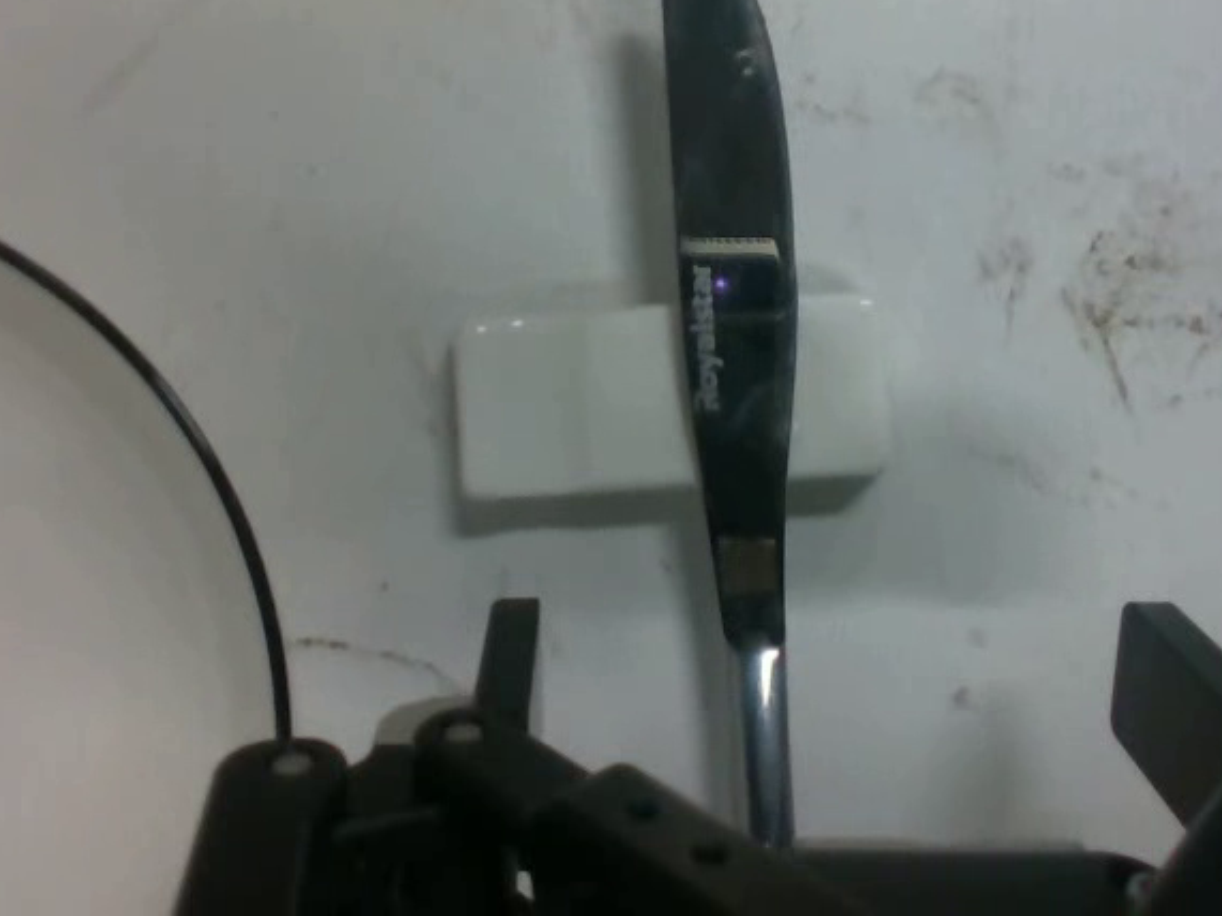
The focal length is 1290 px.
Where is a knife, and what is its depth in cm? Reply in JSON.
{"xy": [732, 298], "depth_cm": 19.8}
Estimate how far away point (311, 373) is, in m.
0.222
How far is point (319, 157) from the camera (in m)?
0.223
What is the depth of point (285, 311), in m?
0.222
